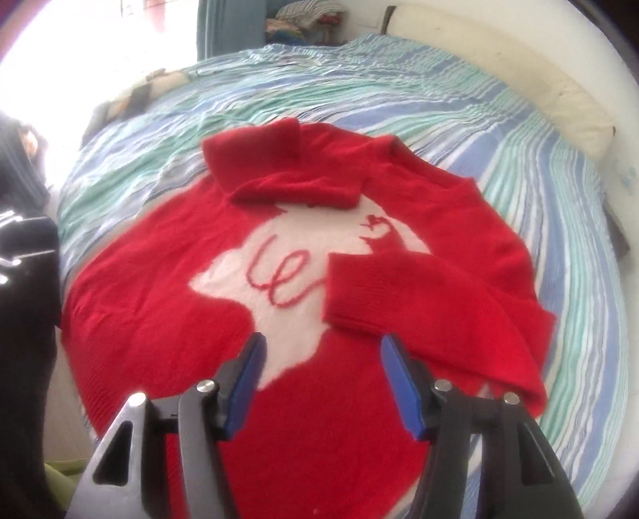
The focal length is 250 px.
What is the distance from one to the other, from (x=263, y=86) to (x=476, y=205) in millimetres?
540

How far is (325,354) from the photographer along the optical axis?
164 millimetres

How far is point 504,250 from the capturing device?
22.1cm

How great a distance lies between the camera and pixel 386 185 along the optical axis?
0.269 meters

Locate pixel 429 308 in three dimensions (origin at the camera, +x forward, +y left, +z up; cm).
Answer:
(18.3, -8.5, -2.7)

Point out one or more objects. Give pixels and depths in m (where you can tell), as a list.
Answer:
- cream headboard cushion (499,52)
- red knitted sweater (159,311): 0.164 m
- striped bed (519,139)

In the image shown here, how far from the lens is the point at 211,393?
6.8cm

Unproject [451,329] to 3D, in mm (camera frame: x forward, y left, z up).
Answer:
(174, -102, -44)

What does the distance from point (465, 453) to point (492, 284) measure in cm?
21.2

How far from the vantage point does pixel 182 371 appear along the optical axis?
143mm

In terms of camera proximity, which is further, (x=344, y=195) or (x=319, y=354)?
(x=344, y=195)

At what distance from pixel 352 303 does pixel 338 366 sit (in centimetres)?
4.8

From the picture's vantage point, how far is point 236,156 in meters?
0.239

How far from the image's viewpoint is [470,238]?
23.0 centimetres

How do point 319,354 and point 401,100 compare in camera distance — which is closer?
point 319,354

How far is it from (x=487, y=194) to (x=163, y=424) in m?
0.406

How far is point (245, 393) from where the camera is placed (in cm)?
8.0

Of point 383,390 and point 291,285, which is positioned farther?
point 291,285
